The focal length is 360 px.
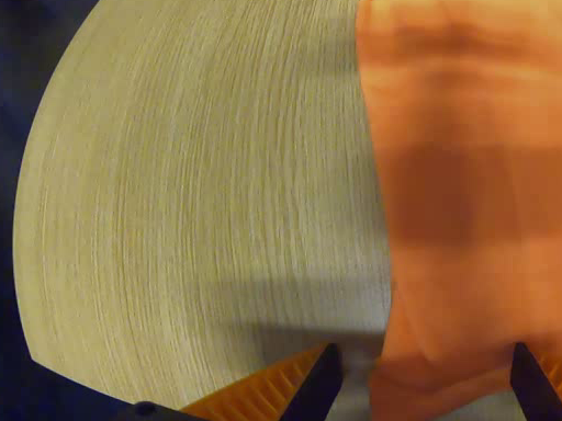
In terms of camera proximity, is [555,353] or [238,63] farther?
[238,63]

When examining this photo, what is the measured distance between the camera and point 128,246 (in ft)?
0.666

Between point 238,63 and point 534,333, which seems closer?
point 534,333

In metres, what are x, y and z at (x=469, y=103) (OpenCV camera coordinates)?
(0.081, -0.056, 0.134)

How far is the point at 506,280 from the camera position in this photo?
0.116 m

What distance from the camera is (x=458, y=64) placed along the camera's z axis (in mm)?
139

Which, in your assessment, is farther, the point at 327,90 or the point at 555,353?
the point at 327,90

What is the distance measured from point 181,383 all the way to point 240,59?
0.695ft

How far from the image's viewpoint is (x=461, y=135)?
0.436 feet

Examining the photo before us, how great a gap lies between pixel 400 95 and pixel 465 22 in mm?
64

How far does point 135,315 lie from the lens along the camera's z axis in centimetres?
19.3

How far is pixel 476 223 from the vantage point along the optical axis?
0.408ft

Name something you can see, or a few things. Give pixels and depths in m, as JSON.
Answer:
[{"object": "wooden table", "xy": [194, 171], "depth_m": 0.192}]

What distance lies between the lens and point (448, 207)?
13.1cm

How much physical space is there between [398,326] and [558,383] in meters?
0.070

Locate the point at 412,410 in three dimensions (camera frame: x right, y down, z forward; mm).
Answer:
(48, 101, 124)

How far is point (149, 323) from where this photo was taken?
188mm

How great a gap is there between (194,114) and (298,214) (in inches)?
3.92
